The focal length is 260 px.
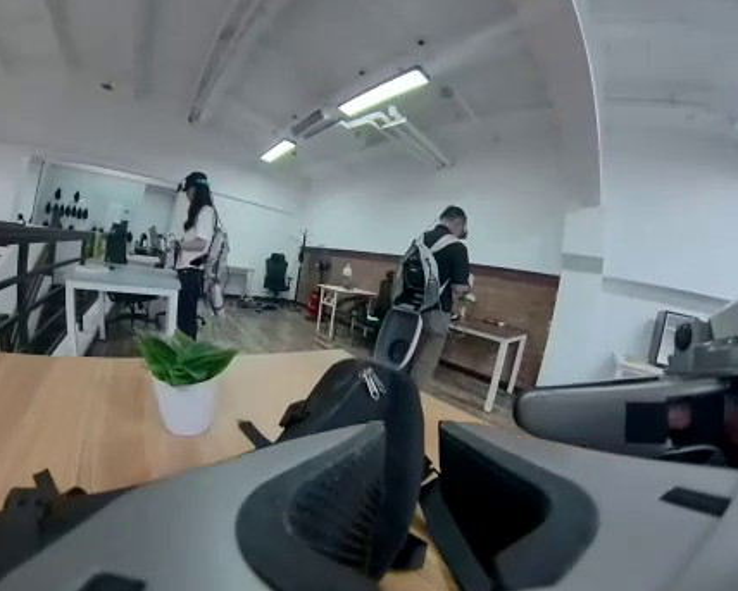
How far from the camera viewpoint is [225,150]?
15.594 feet

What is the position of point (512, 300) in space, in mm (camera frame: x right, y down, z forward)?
(1636, 59, 2682)

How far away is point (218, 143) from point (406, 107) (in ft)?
13.188

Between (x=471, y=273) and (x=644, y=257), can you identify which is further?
(x=471, y=273)

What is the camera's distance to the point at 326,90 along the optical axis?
9.980ft

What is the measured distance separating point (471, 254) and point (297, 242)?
13.944 ft

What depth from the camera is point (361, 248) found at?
4427 mm

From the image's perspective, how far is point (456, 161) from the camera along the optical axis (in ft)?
10.458

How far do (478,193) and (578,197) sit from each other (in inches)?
50.34

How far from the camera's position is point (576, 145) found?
3.983 feet

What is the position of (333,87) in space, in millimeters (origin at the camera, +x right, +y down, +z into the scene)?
(-549, -2767, 2947)

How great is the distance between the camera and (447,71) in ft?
6.861

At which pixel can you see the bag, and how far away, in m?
[359, 393], 0.239 m

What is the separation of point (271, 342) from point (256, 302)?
6.884ft

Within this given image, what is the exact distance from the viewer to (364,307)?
13.547 ft

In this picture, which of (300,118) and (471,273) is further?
(300,118)

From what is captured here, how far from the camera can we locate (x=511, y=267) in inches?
105.67

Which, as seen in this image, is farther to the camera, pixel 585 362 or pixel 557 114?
pixel 585 362
